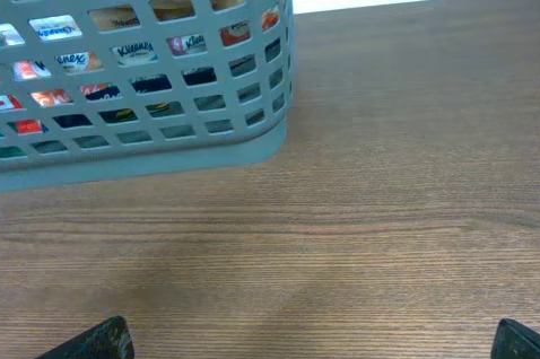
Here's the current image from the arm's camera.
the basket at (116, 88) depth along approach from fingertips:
197 millimetres
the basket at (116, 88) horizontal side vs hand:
left
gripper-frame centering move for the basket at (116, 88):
left by 141 millimetres, up by 37 millimetres
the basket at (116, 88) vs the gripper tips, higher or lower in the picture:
higher
